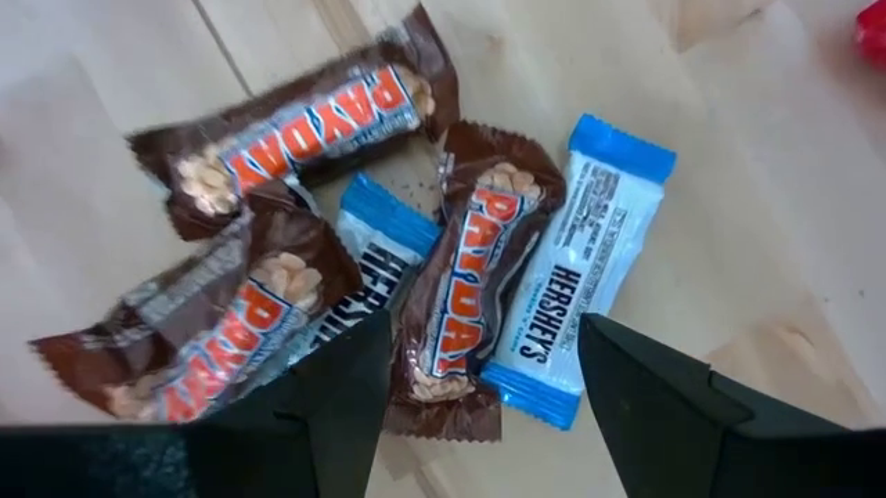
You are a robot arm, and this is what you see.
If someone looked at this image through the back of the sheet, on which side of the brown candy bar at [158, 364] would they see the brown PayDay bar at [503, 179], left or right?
Left.
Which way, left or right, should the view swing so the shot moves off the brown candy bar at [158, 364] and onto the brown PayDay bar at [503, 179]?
Right.
